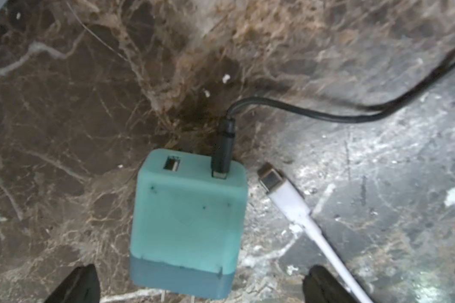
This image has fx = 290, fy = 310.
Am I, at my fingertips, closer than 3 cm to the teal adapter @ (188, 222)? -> Yes.
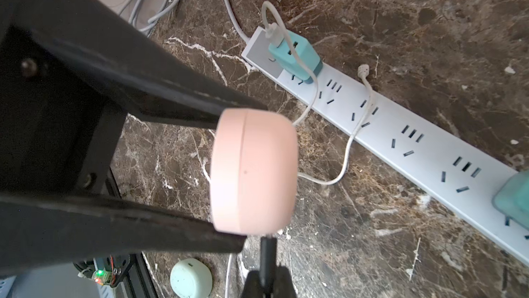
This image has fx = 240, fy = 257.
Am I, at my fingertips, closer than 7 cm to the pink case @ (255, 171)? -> Yes.
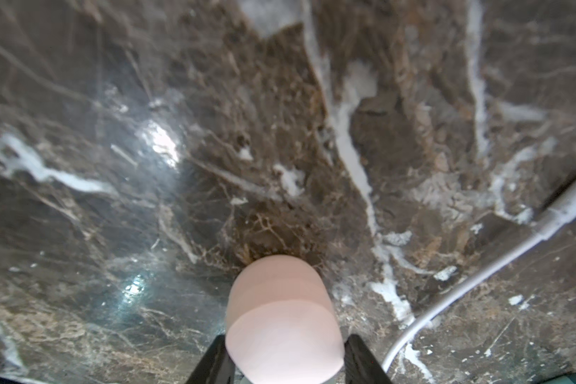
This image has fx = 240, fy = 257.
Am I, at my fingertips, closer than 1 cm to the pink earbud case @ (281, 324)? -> No.
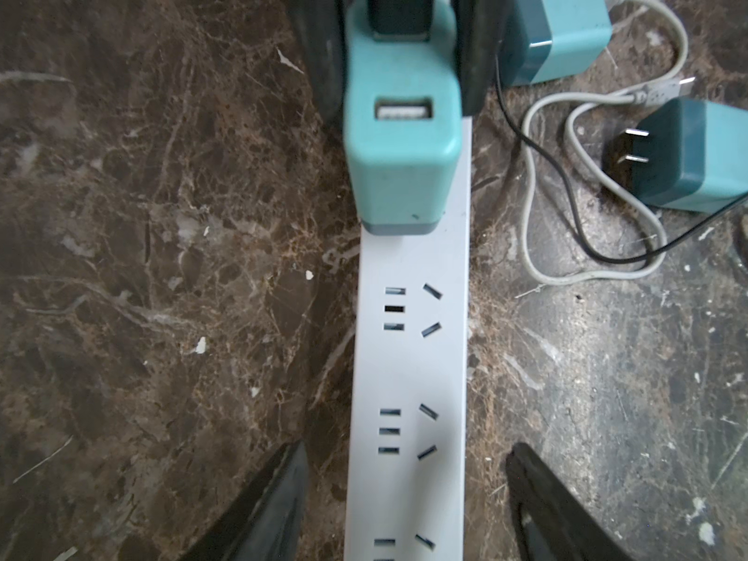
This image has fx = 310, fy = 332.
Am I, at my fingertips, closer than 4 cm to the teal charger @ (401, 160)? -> No.
